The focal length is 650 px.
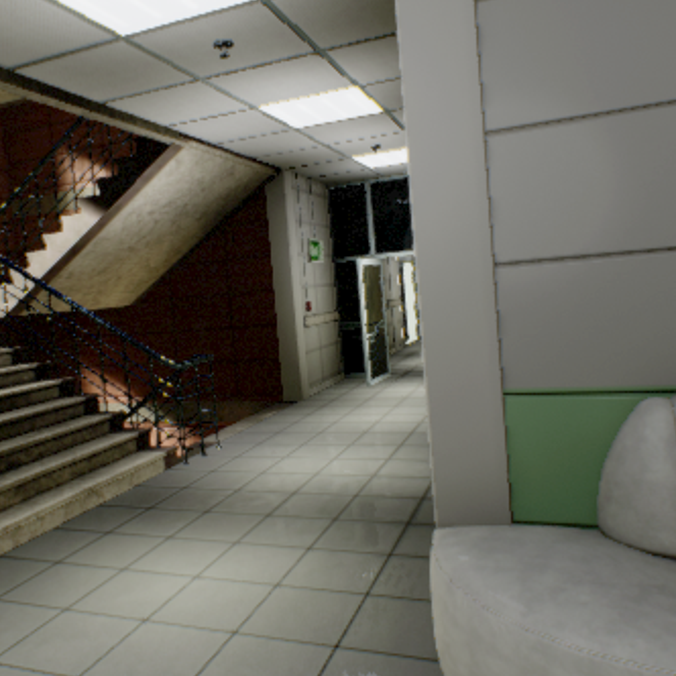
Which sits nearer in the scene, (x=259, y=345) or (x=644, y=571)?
(x=644, y=571)

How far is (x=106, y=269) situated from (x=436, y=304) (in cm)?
661

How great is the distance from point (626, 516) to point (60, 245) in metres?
6.60

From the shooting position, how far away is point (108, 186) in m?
6.88

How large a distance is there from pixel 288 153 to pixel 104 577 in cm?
576

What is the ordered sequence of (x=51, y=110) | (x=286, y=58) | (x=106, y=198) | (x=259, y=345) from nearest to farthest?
(x=286, y=58)
(x=106, y=198)
(x=259, y=345)
(x=51, y=110)

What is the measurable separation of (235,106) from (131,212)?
216 centimetres

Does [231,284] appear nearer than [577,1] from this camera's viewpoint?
No

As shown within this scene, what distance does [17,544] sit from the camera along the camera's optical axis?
4.31 metres

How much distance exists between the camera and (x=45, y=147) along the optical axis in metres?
10.3

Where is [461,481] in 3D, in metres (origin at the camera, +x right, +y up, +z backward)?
(0.47, -0.56, -2.64)

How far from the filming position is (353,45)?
4.65 metres

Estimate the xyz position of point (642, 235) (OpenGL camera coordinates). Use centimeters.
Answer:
(106, 37, -238)

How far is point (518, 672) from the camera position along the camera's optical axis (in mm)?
1910

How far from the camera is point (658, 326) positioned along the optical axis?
7.87ft

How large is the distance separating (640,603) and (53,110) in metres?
10.9

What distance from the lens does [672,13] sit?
7.49 feet

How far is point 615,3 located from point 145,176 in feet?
17.8

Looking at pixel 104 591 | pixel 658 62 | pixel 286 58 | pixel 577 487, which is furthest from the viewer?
pixel 286 58

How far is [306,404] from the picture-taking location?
9.01m

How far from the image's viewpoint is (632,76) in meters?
2.34

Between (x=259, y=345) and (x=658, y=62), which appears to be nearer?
(x=658, y=62)

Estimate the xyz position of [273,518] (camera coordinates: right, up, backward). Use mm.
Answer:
(-465, -1250, -4572)
